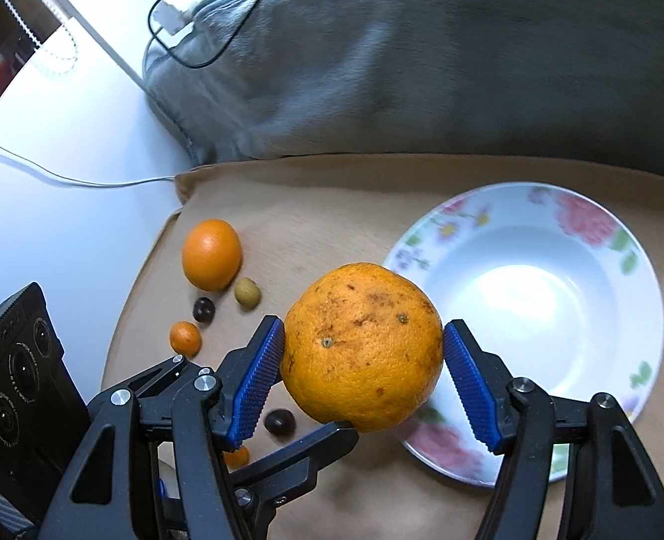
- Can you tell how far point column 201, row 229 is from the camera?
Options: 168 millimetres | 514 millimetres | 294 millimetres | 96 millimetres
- 294 millimetres
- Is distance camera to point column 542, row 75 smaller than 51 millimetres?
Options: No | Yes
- No
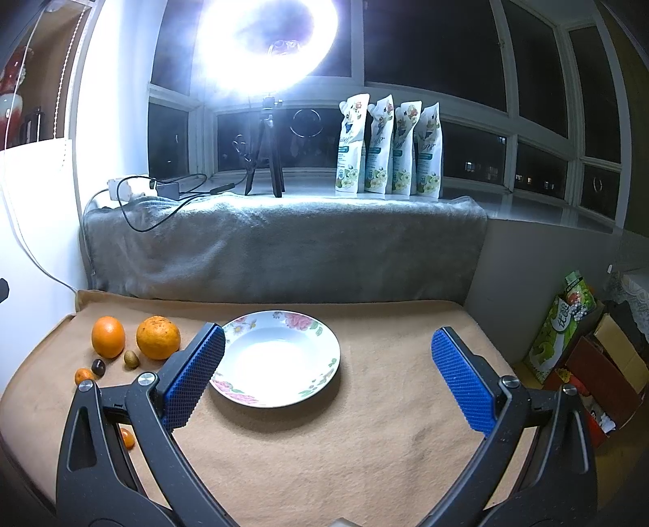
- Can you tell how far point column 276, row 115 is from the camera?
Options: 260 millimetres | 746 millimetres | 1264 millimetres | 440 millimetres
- 440 millimetres
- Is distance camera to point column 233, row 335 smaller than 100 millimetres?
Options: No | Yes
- No
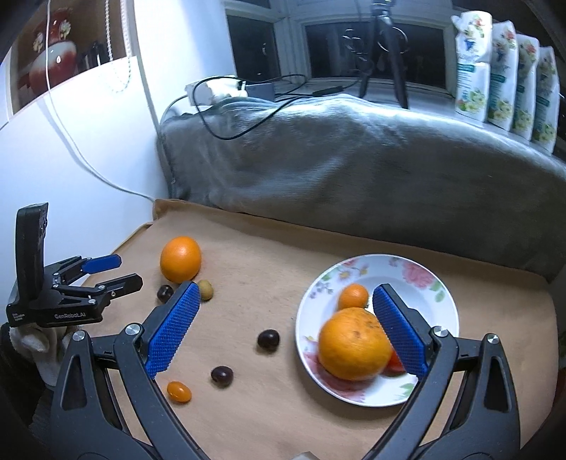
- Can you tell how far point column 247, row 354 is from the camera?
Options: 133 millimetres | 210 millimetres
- 210 millimetres
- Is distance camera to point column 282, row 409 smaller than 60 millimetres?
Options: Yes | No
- No
